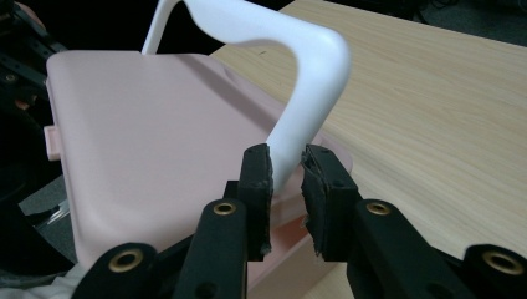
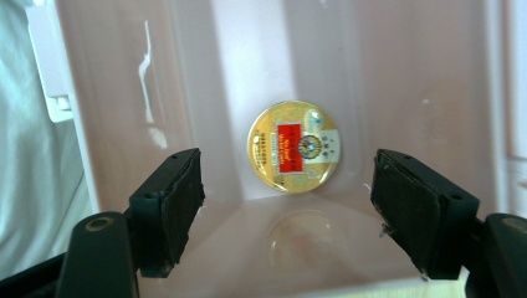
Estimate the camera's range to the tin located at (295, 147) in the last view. 203 mm
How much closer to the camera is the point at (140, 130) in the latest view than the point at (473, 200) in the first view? 56 mm
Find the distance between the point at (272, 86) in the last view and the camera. 222 mm
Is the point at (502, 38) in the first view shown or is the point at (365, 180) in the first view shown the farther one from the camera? the point at (502, 38) in the first view shown
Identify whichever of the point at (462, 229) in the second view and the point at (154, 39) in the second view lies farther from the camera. the point at (154, 39) in the second view
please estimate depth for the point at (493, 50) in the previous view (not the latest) 402 mm
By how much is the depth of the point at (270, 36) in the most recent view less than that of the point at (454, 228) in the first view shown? 51 mm
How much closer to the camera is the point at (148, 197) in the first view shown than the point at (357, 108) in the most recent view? 112 mm
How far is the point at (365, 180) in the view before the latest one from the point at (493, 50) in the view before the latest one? 299 mm
